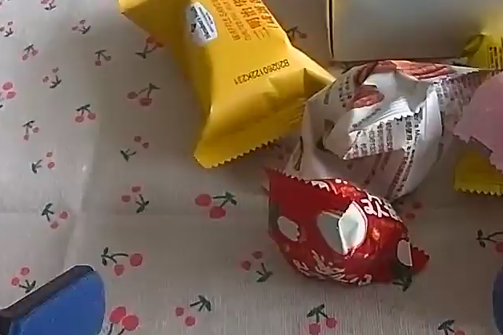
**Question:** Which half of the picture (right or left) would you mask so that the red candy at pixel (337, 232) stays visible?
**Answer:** left

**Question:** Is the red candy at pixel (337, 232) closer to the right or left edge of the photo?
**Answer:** right

